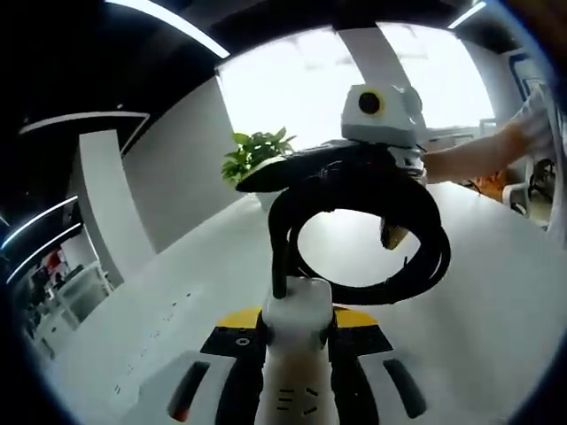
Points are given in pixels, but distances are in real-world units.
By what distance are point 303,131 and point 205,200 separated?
1.728 metres

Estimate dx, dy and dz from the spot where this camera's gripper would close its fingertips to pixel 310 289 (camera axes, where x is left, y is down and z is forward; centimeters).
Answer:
(-1.2, -1.5, -2.7)

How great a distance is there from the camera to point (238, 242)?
487 mm

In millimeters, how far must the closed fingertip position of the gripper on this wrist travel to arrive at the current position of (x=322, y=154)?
127

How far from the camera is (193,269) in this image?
0.403 m

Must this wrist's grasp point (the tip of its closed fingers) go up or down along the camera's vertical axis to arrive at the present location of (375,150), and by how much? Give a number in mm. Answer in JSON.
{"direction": "up", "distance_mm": 124}

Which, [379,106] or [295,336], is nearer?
[295,336]

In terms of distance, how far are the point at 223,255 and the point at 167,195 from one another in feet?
10.084

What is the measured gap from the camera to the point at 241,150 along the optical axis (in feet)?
2.520

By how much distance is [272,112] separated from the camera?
1.989 metres

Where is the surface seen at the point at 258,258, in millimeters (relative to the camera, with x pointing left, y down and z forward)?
(65, 66, 349)

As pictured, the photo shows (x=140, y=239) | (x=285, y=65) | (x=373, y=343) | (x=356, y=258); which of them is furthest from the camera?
(x=140, y=239)

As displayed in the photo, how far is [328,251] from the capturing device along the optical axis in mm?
285

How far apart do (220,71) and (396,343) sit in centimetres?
300.9

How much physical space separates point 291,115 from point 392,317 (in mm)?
2293

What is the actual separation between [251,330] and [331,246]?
0.232m

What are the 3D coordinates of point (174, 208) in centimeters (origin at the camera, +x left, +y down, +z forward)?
(201.8, -25.9, 276.6)

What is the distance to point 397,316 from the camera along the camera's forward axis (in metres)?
0.132

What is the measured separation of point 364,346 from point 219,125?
2.709m

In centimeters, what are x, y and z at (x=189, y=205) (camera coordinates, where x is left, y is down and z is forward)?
(166.9, -28.7, 269.9)

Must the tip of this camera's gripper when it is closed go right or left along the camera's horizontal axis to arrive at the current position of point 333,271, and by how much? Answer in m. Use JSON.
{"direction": "right", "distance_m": 0.056}

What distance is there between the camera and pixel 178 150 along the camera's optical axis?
2.384 metres

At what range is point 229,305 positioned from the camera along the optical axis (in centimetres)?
23.3

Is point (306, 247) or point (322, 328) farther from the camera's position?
point (306, 247)

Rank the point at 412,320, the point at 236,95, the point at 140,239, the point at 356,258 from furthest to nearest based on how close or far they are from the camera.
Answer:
the point at 140,239
the point at 236,95
the point at 356,258
the point at 412,320

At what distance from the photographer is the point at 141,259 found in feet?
7.881

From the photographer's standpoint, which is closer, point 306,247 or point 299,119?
point 306,247
